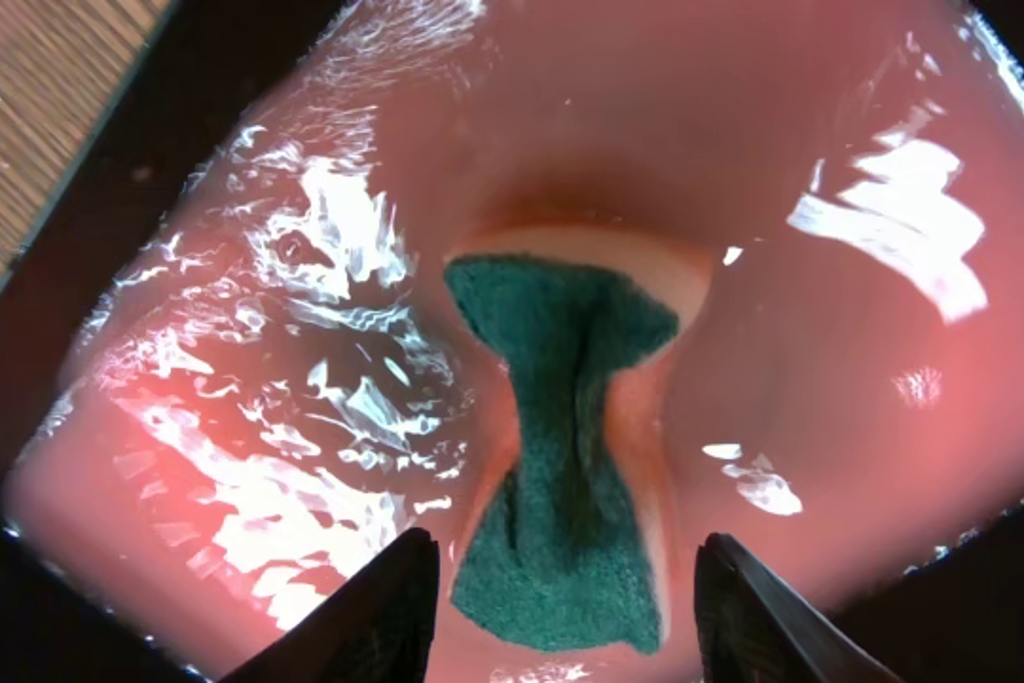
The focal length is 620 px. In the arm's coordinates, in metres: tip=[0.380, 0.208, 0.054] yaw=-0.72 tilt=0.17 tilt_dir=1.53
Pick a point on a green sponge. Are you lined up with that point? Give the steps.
Green sponge: pixel (554, 581)
Where the gripper would land: (576, 474)
Gap right in the image ≈ -0.004 m
Gap up in the image ≈ -0.026 m
Image right, in the arm's axes = (cos(yaw), sin(yaw)) = (cos(-0.72), sin(-0.72)) = (0.752, -0.659)
Image up, in the arm's axes = (-sin(yaw), cos(yaw)) = (0.659, 0.752)
Move = gap right × image right + gap up × image up = -0.004 × (0.752, -0.659) + (-0.026) × (0.659, 0.752) = (-0.020, -0.017) m
Target = tip + move = (0.380, 0.208) + (-0.020, -0.017) = (0.360, 0.191) m
Length of the move = √((-0.020)² + (-0.017)²) = 0.026 m
Lined up (within 0.02 m)? 0.026 ≥ 0.02, so no
